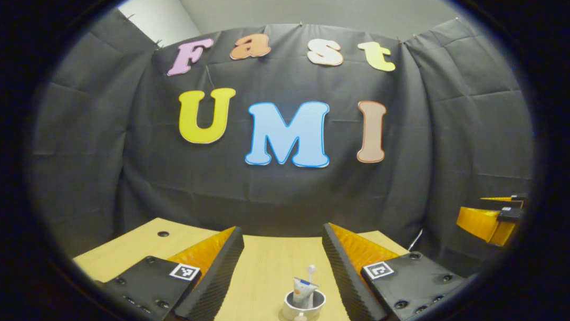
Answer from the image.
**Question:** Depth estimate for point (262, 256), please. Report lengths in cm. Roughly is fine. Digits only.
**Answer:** 56

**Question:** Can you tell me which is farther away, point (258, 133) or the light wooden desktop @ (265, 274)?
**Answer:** point (258, 133)

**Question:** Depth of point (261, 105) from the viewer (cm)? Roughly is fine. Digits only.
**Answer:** 75

